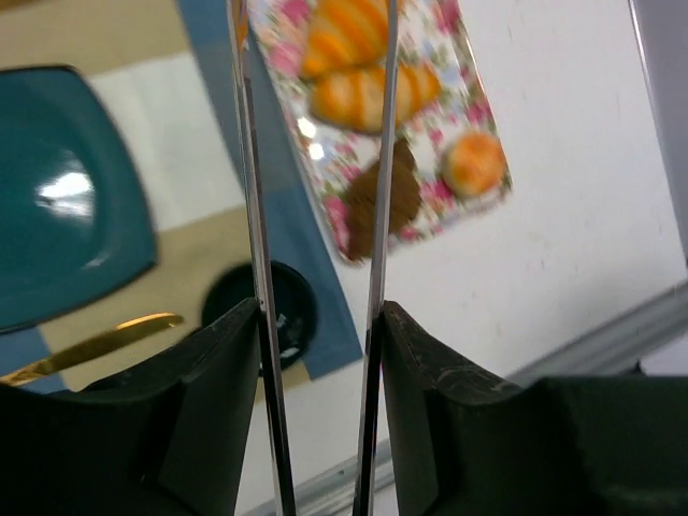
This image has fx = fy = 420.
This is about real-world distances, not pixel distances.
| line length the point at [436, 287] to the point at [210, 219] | 244 millimeters |
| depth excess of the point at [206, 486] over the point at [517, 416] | 48 millimeters |
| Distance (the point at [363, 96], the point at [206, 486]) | 360 millimeters |
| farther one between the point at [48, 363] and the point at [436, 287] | the point at [436, 287] |
